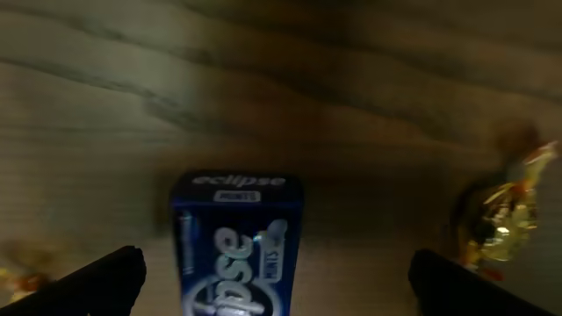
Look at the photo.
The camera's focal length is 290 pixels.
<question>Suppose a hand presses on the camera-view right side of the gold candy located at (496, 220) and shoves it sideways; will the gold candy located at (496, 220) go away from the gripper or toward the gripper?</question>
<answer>Toward the gripper</answer>
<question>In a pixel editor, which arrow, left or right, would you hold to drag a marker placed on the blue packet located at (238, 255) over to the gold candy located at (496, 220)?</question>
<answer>Right</answer>
